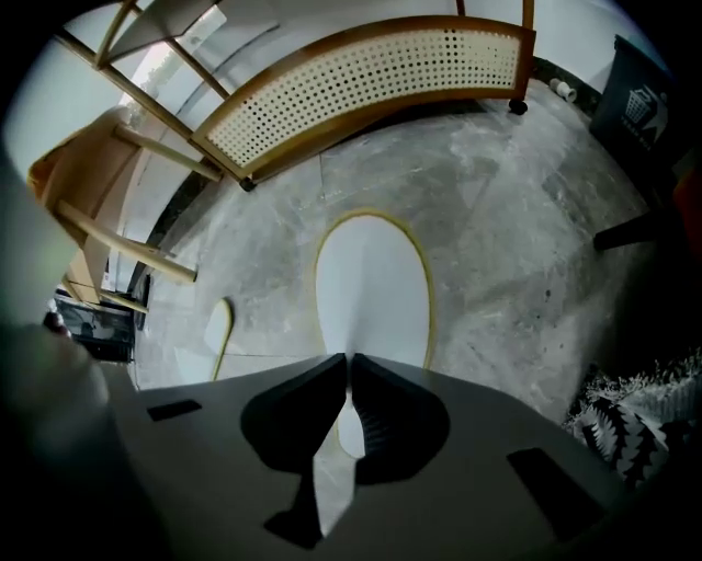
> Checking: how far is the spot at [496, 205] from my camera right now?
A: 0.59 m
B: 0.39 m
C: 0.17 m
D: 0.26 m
C: 0.17 m
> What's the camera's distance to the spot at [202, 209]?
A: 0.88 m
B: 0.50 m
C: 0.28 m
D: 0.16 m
B: 0.50 m
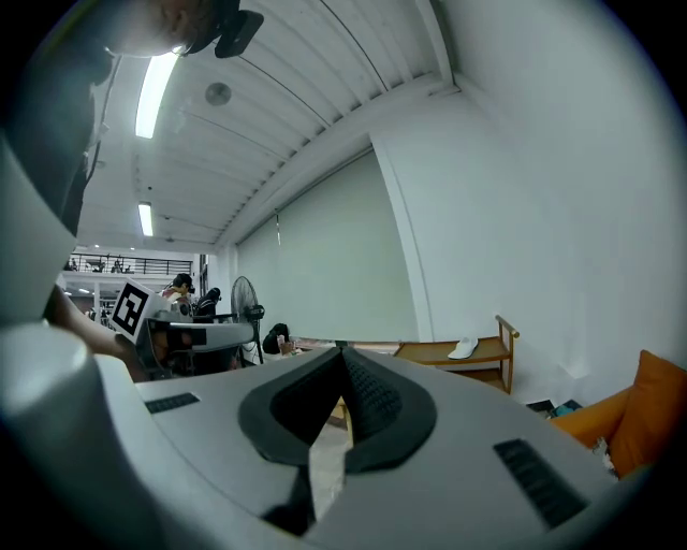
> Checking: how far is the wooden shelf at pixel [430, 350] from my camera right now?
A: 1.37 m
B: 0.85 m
B: 0.85 m
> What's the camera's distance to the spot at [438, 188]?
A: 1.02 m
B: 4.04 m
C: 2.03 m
A: 1.02 m
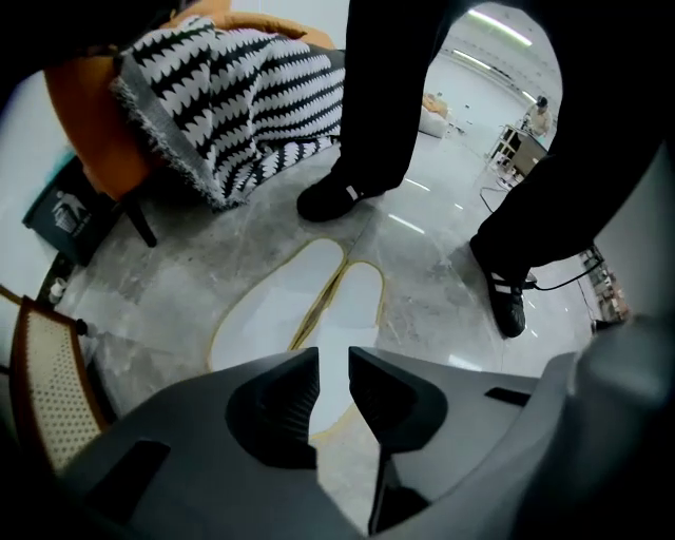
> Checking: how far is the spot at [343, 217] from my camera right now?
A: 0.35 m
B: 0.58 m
A: 0.35 m
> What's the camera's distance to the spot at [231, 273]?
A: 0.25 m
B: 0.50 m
A: 0.25 m
